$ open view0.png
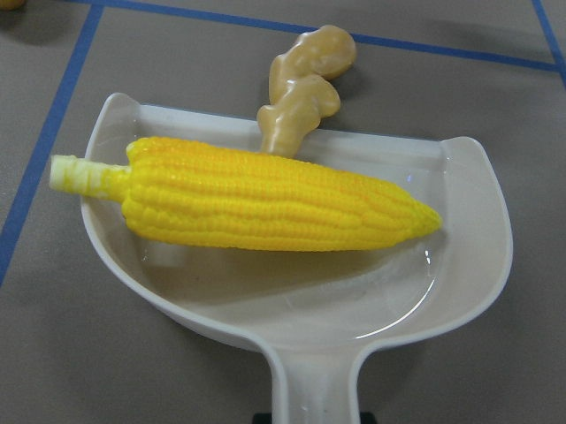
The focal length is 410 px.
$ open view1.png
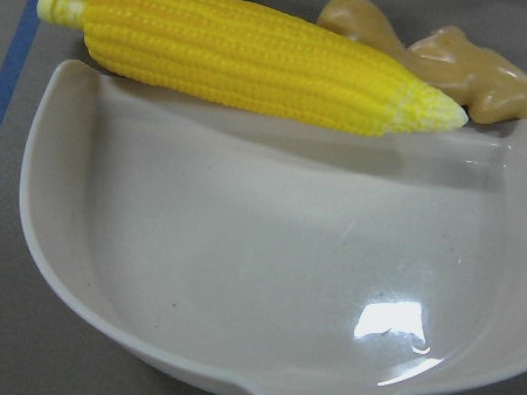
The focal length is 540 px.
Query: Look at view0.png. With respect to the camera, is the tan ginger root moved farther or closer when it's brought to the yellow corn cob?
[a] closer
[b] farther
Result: [a]
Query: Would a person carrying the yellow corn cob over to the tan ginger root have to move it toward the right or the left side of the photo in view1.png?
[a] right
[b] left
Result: [a]
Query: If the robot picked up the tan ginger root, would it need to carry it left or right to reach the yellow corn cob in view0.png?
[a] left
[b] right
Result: [a]
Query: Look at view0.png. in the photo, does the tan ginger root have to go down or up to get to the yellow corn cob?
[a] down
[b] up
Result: [a]
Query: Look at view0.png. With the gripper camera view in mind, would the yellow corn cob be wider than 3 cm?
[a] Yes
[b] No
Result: [a]
